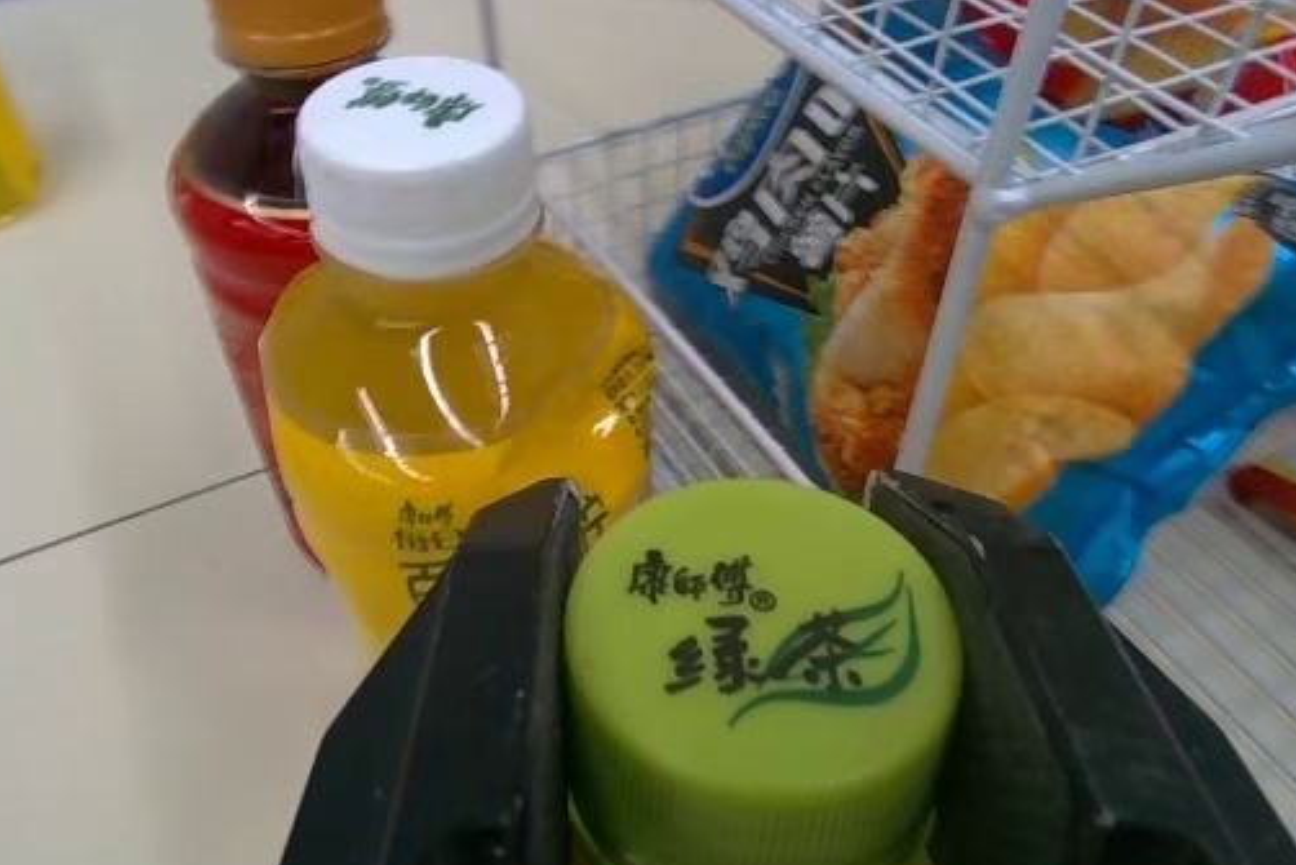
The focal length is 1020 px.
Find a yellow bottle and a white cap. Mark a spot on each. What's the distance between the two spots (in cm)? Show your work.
Yellow bottle: pixel (447, 367), depth ≈ 13.6 cm
White cap: pixel (414, 148), depth ≈ 12.1 cm
Gap across the image ≈ 2.6 cm
Depth gap = 13.6 - 12.1 = 1.5 cm
Total distance = sqrt(gap across the image^2 + depth gap^2) = sqrt(2.6^2 + 1.5^2) = 3.0 cm
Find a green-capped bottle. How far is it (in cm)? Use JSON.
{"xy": [765, 654], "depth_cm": 7.2}
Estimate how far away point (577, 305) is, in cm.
14.8
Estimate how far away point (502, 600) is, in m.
0.072
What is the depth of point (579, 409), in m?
0.145
